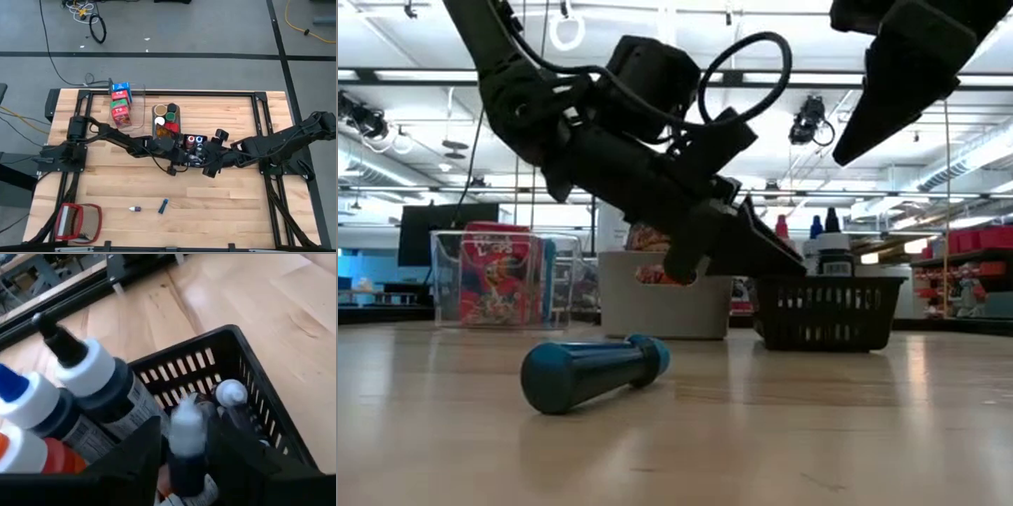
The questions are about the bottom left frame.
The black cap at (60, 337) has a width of 1.1 cm.
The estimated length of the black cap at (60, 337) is 2.6 cm.
